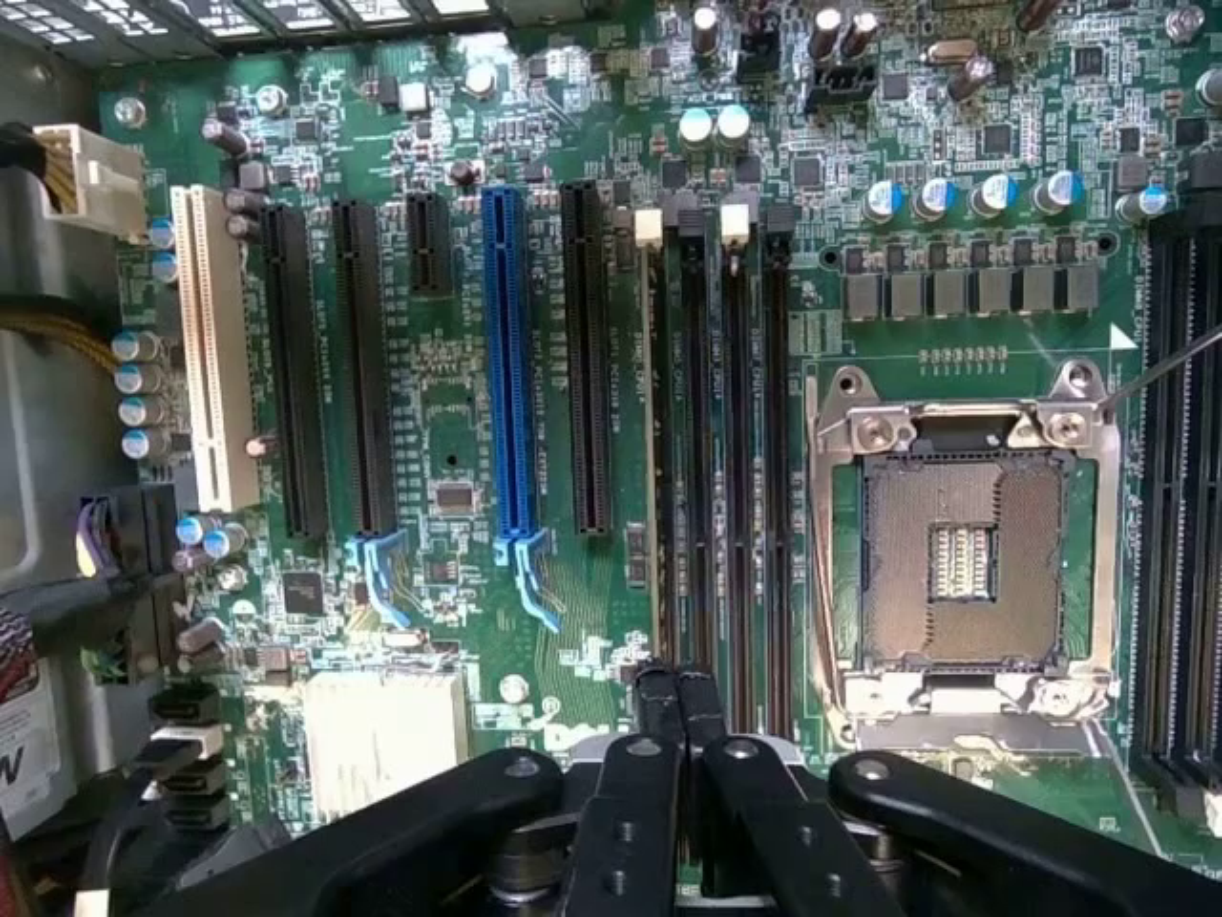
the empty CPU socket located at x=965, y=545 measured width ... 0.049 meters
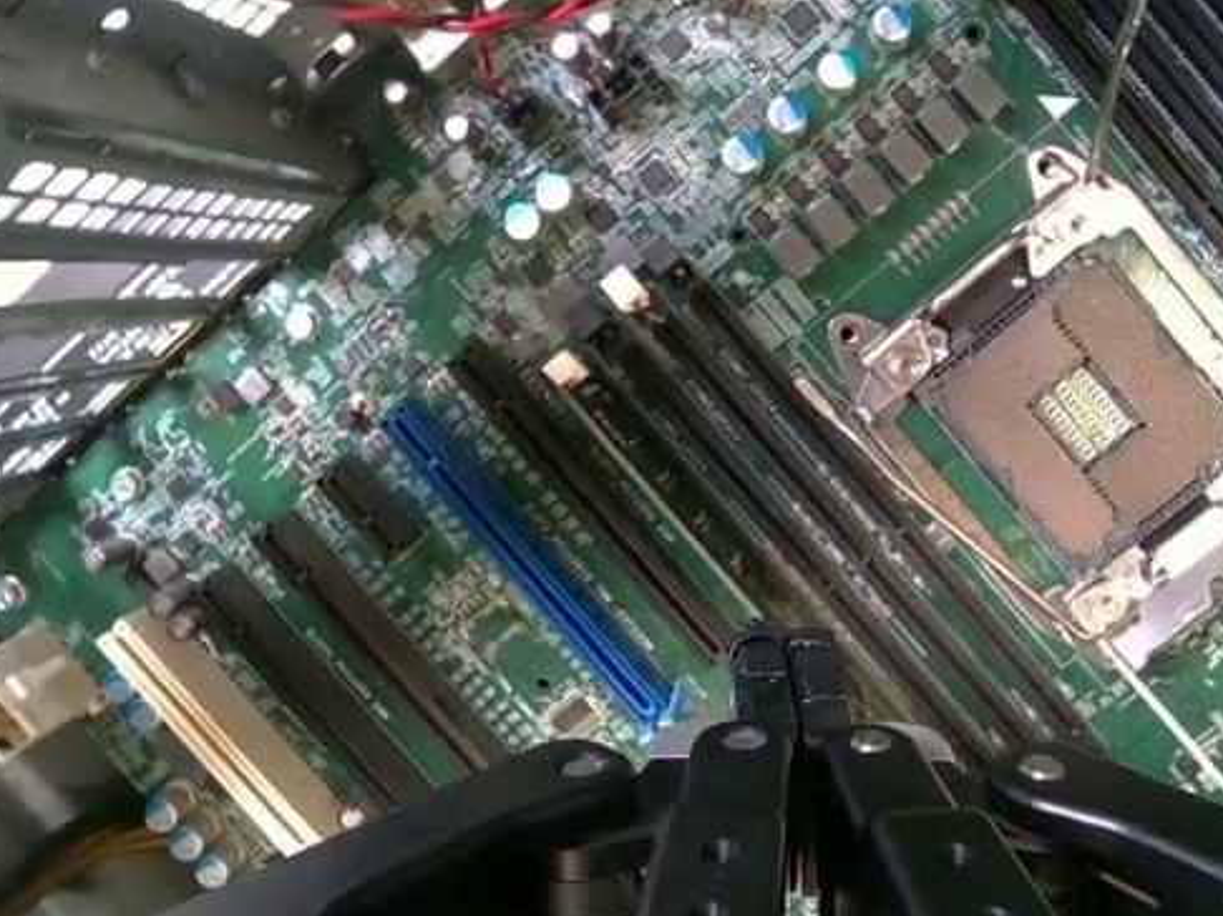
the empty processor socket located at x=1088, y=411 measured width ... 0.049 meters
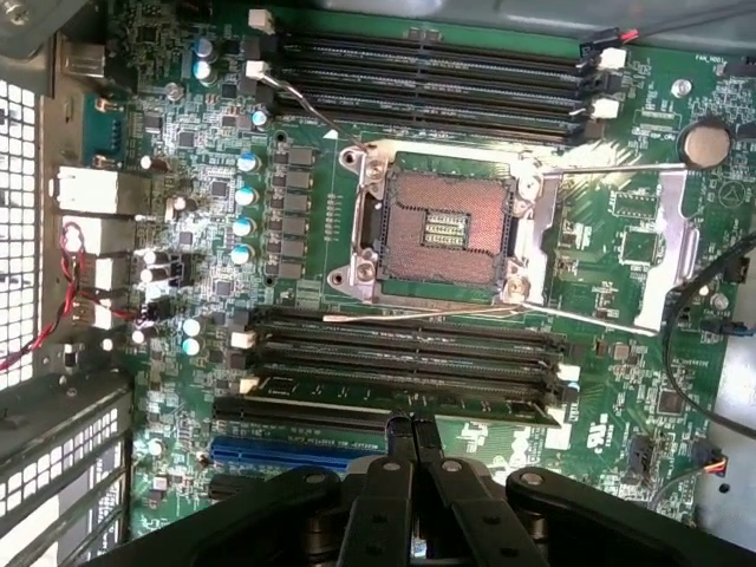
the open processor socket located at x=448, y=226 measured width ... 0.084 meters
